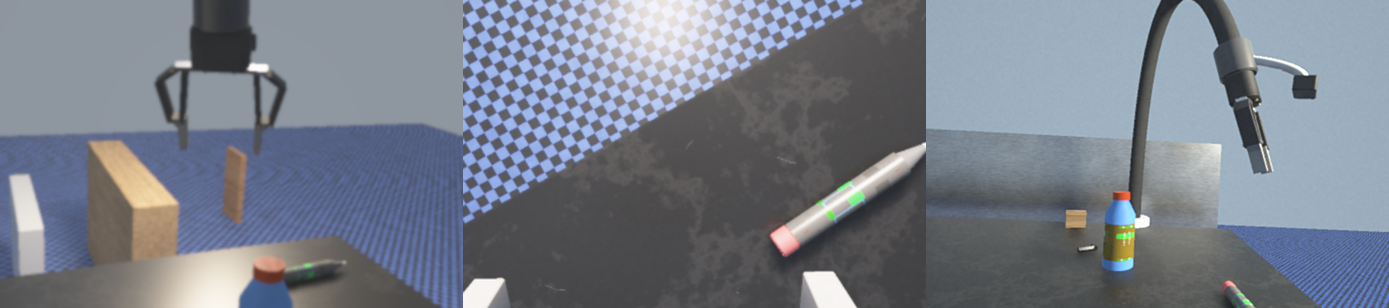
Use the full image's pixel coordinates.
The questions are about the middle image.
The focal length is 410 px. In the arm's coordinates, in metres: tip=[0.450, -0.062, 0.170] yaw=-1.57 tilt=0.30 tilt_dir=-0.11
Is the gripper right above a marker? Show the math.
Marker: pixel (846, 198)
Going straight down, the gripper lands at: (665, 199)
Error right in the image: about 0.125 m
Error up in the image: about 0.000 m
Image right, in the arm's axes = (cos(yaw), sin(yaw)) = (cos(-1.57), sin(-1.57)) = (0.001, -1.000)
Image up, in the arm's axes = (-sin(yaw), cos(yaw)) = (1.000, 0.001)
Move = error right * image right + error up * image up = 0.125 * (0.001, -1.000) + 0.000 * (1.000, 0.001) = (0.000, -0.125) m
Goal = tip + move = (0.450, -0.062) + (0.000, -0.125) = (0.450, -0.187) m
Length of the move = sqrt(0.000^2 + (-0.125)^2) = 0.125 m
Lined up (within 0.02 m)? 0.125 >= 0.02, so no
